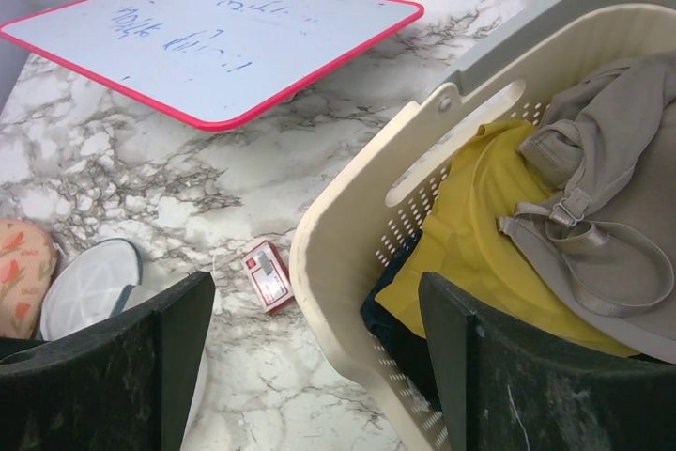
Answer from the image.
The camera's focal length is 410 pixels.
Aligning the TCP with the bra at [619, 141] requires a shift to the right.
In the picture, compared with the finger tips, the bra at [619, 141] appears higher.
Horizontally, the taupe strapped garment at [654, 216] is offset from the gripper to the right.
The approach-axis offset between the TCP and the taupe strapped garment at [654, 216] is 57 mm.
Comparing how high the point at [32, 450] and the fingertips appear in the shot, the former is lower.
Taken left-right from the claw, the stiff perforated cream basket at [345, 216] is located 15 mm right.
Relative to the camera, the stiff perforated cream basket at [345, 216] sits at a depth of 235 mm.
